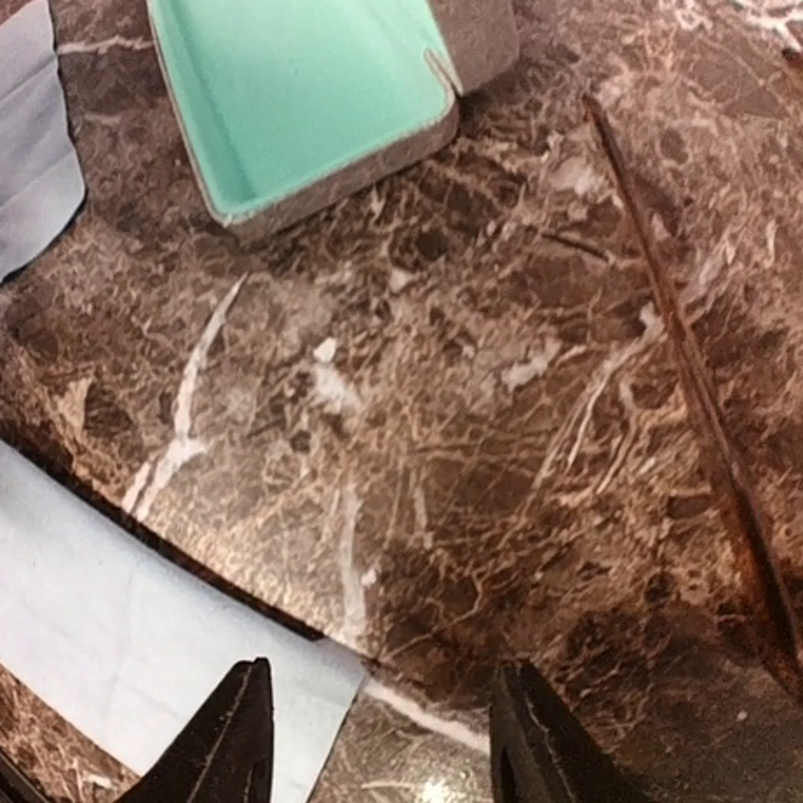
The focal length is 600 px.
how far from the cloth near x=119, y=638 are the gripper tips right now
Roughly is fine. 9 cm
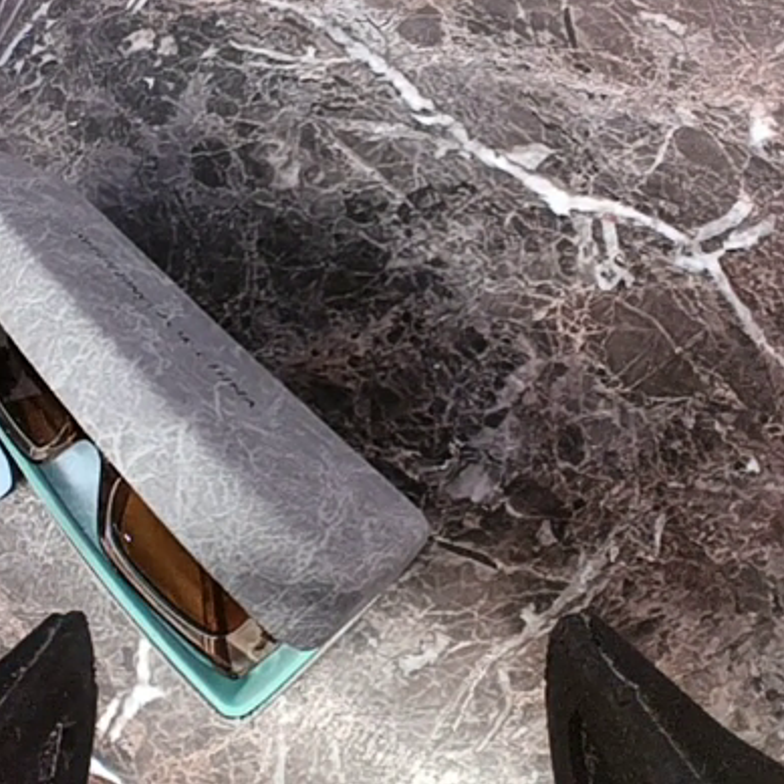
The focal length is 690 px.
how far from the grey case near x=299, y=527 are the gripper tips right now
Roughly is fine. 2 cm
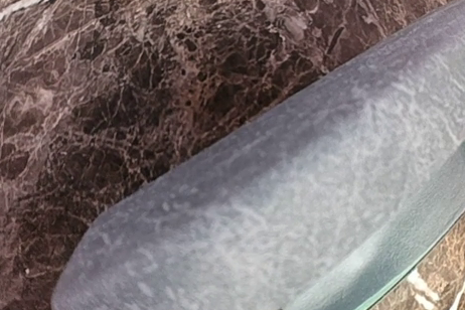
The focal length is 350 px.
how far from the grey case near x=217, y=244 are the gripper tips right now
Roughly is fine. 6 cm
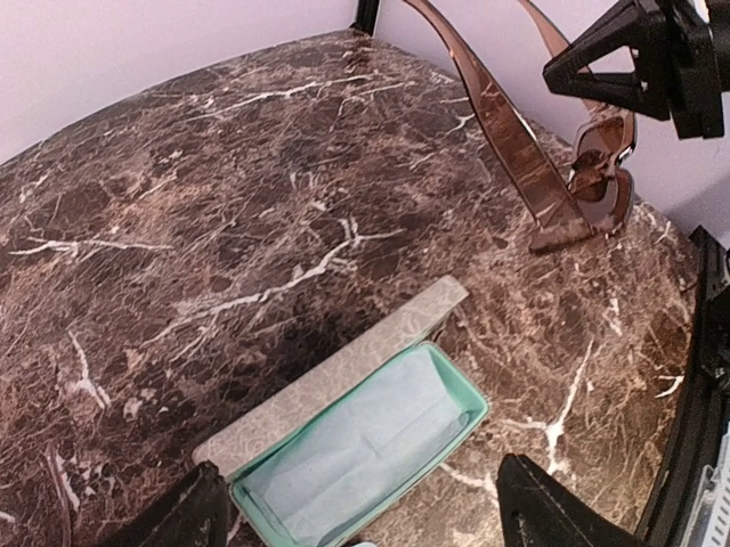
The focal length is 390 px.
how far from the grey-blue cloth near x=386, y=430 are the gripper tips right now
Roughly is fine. 14 cm
